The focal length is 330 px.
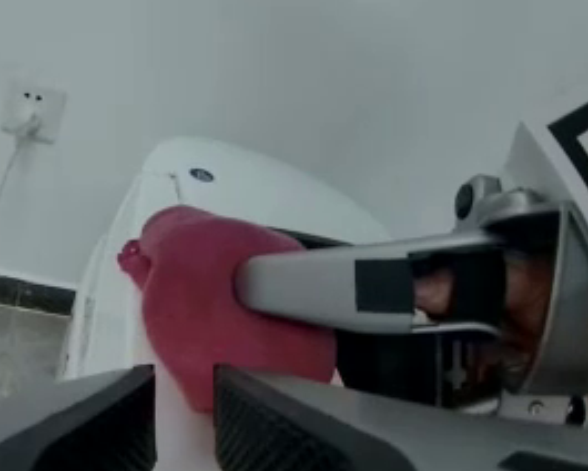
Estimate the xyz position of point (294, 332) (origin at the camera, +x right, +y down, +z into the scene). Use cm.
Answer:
(0.1, 4.4, 15.6)

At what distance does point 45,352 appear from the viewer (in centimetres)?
51.0

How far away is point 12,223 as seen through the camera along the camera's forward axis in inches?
16.27

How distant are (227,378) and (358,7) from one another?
53.4cm

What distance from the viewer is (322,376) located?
0.521ft

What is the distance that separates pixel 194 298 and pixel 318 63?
454 mm

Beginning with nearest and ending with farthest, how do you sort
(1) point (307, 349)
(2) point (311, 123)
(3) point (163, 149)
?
1. (1) point (307, 349)
2. (3) point (163, 149)
3. (2) point (311, 123)

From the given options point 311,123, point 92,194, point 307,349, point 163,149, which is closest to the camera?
point 307,349

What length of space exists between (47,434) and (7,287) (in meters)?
0.650

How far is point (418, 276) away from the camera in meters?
0.130

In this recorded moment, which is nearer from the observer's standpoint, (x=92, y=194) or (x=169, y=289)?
(x=169, y=289)

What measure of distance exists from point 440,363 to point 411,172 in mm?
616

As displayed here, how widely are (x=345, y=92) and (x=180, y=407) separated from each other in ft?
1.715

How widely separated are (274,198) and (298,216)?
2.8 centimetres

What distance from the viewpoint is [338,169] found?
633mm

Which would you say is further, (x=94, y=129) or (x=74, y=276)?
(x=74, y=276)

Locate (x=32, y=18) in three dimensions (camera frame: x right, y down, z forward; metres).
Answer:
(-0.298, -0.270, 0.271)

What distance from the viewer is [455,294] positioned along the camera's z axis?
12.5 centimetres

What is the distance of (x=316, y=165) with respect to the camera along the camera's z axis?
1.984 ft

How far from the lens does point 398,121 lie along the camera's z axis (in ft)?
2.041

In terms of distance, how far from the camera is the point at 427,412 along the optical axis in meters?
0.086

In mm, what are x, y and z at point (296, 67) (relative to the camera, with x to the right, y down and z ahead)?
(14, -247, 475)

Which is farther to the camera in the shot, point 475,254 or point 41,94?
point 41,94
